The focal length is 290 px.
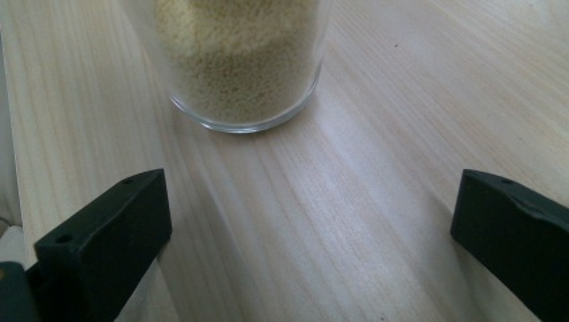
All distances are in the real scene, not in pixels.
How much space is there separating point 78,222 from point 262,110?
86mm

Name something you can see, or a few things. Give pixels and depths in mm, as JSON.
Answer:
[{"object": "grain jar", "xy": [242, 66], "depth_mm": 109}]

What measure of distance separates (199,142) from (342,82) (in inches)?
3.39

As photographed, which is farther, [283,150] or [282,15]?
[283,150]

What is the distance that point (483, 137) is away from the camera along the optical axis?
0.149 m

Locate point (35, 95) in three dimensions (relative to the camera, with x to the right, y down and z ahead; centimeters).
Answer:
(-14.1, -3.7, 16.4)

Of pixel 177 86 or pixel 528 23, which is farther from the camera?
pixel 528 23

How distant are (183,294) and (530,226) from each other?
11.8 cm

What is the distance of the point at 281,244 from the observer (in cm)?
12.7

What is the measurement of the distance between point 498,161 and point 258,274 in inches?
5.01

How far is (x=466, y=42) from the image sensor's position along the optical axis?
17.8 cm

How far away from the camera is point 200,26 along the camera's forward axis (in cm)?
9.6

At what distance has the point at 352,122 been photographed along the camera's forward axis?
0.505 ft

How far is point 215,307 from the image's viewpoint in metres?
0.116

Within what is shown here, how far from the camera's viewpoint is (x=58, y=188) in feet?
0.456

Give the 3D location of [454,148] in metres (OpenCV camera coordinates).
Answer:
(0.086, -0.006, 0.146)

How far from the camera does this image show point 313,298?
0.383 ft

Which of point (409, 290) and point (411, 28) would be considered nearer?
point (409, 290)
